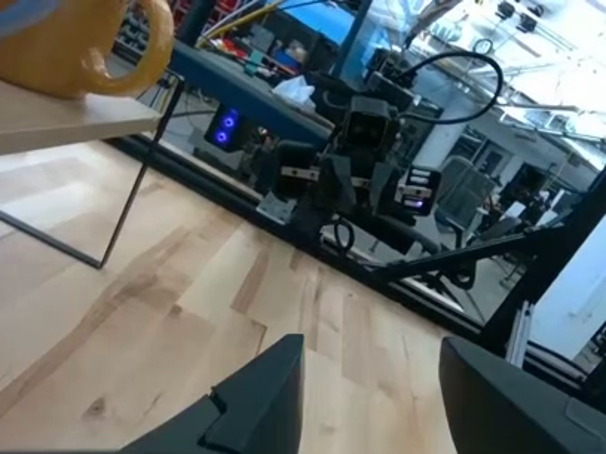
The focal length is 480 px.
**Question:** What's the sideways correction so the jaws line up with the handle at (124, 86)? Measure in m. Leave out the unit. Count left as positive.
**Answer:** 0.144

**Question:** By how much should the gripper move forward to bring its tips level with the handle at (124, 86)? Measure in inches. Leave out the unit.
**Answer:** 9.1

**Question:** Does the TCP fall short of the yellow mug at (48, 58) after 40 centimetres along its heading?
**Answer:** No

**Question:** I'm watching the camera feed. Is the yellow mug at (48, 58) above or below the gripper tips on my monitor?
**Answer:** Above

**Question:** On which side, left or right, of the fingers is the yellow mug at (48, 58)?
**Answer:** left

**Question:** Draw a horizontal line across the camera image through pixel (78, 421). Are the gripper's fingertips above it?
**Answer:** Yes

